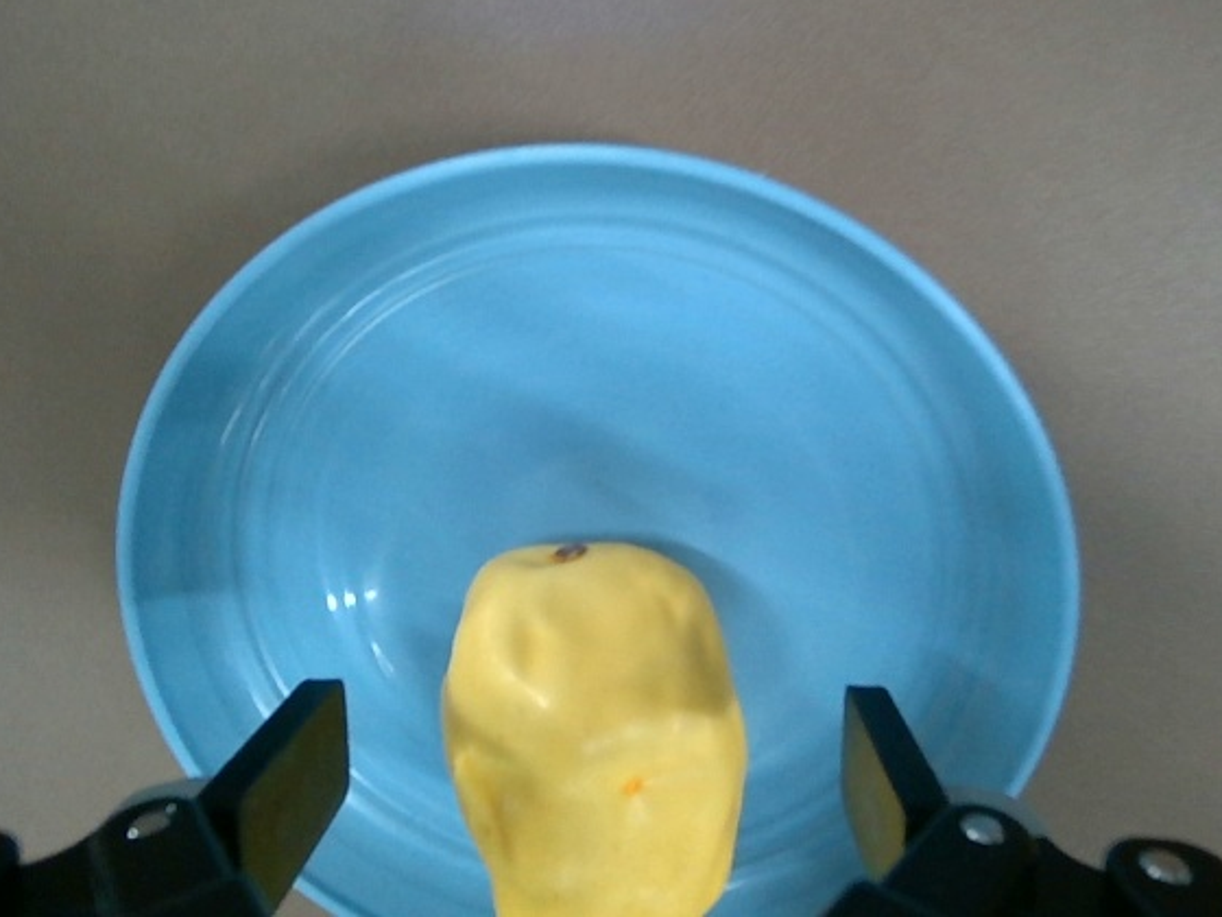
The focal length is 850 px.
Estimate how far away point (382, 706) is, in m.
0.20
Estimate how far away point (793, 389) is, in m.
0.17
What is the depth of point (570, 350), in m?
0.18
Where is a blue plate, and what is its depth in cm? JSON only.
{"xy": [533, 343], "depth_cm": 17.5}
